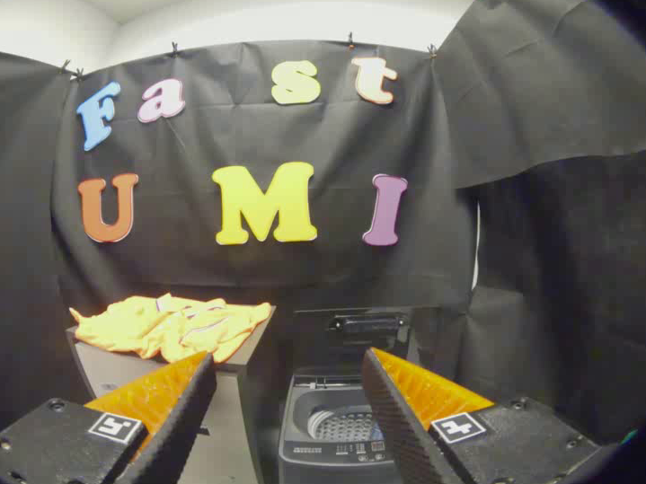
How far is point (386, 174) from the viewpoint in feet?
3.37

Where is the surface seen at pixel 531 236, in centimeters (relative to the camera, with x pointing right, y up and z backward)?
(62.3, 1.9, -69.0)

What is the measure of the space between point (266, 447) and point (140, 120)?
4.568ft

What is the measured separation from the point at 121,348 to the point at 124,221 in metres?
0.82

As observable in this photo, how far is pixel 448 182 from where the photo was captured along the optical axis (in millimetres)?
1006

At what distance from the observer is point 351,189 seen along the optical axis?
102.5cm

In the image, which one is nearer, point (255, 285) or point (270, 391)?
point (270, 391)

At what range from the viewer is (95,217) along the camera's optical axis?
957 millimetres

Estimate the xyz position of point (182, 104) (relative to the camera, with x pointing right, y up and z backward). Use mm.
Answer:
(-557, 653, -955)

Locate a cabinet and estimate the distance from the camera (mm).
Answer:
(232, 446), 413 mm

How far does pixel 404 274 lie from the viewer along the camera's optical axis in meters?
1.07

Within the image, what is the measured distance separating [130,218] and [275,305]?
709mm

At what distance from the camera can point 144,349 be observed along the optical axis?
0.37 meters

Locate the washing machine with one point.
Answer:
[334, 463]

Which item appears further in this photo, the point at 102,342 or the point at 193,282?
the point at 193,282

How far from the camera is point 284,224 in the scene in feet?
3.33

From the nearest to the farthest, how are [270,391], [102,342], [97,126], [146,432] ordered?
[146,432]
[102,342]
[270,391]
[97,126]

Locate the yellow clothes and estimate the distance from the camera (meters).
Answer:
(174,327), 0.476 meters

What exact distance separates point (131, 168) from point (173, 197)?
0.27 metres

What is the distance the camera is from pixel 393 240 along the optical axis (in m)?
1.05
